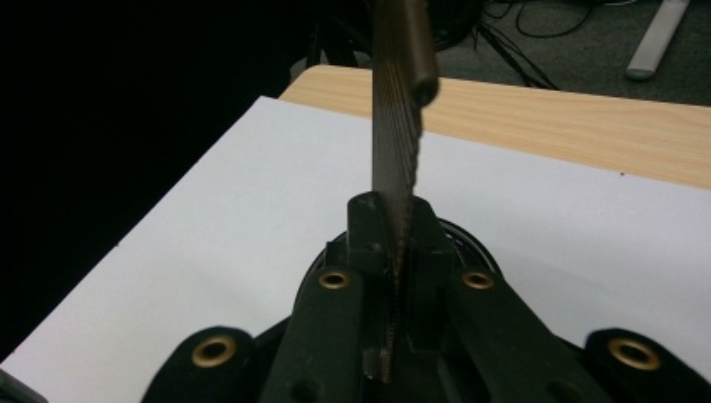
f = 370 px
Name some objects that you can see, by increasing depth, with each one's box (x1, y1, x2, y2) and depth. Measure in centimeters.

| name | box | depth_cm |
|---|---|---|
| white paper sheet | [2, 99, 711, 403] | 33.4 |
| black cable | [471, 22, 558, 91] | 139.1 |

